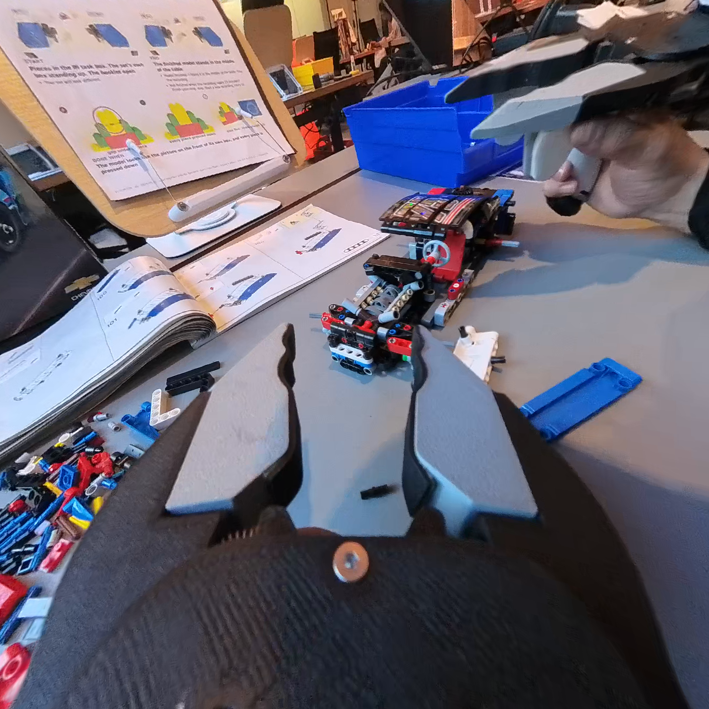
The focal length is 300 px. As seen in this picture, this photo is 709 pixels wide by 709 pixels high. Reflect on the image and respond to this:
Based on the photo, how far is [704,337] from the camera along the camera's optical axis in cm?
20.1

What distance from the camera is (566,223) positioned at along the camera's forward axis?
33.1 cm

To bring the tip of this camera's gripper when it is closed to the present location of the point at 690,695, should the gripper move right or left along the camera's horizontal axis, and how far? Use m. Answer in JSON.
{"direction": "right", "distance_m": 0.118}

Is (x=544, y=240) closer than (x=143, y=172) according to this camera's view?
Yes

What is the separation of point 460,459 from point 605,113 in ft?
0.83

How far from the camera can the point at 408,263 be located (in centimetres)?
23.5

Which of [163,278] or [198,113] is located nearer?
[163,278]

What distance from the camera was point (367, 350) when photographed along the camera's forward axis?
0.22m

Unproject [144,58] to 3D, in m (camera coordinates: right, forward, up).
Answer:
(-0.271, 0.384, 0.382)

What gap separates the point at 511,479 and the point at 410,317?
0.18 meters

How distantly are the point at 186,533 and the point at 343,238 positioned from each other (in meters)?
0.40

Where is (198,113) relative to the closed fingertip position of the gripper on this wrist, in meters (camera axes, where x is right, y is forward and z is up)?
(-0.220, 0.267, 0.324)

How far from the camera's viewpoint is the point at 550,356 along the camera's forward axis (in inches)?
8.43

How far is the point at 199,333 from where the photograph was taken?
29.3 centimetres

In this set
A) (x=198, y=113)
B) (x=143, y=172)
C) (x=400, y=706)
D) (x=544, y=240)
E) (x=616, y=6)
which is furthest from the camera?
(x=616, y=6)

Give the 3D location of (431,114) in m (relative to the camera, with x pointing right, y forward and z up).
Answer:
(0.105, 0.407, 0.328)

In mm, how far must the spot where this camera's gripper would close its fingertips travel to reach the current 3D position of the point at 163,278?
292

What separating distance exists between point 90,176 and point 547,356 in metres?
0.51

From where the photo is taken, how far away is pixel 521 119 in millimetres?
194

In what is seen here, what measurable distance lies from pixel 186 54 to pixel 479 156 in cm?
43.3

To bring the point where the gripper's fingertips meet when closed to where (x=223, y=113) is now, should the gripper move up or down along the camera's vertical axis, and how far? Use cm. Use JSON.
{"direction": "up", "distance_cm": 34.2}

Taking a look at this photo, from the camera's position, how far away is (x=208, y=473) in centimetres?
6.8

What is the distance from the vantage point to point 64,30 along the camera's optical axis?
340 mm

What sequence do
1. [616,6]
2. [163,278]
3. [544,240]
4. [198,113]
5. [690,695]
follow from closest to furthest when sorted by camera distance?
[690,695]
[544,240]
[163,278]
[198,113]
[616,6]

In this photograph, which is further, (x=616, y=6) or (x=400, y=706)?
(x=616, y=6)

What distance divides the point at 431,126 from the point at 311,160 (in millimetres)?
2359

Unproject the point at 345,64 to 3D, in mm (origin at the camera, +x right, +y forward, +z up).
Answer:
(-118, 4038, 3933)
